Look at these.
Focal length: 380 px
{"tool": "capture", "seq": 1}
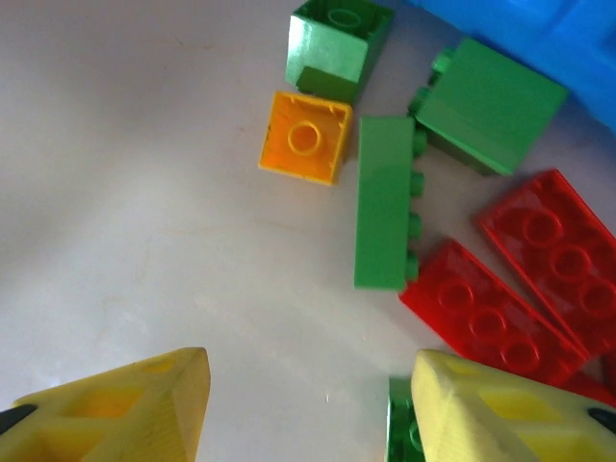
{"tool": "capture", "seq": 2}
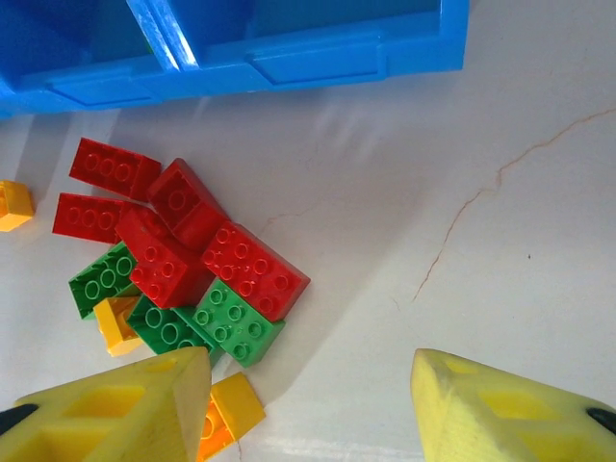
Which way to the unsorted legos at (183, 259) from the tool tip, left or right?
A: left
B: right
A
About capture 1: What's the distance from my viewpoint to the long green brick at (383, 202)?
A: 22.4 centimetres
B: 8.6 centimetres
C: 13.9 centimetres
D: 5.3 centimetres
C
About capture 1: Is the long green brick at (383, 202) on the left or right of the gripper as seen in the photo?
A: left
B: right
B
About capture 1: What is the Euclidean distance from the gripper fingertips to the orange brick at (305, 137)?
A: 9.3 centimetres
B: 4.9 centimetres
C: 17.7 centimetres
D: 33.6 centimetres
A
